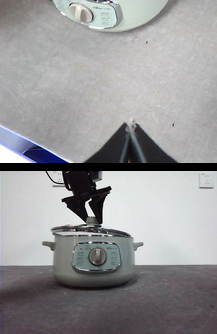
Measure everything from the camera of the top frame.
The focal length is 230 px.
Input: Between the point at (95,42) and the point at (192,144), what's closest to the camera?
A: the point at (95,42)
B: the point at (192,144)
Output: B: the point at (192,144)
Input: Q: distance between the point at (93,84) and the point at (158,45)?
A: 29.1 cm
B: 14.6 cm
C: 20.6 cm
Output: B: 14.6 cm
Input: How far from the camera would you say the point at (180,45) is?
A: 44.5 cm
B: 64.9 cm
Output: A: 44.5 cm
Input: If I drew a straight line from the point at (8,68) to the point at (192,144), how long would it be?
A: 77.2 cm
B: 35.9 cm
Output: B: 35.9 cm
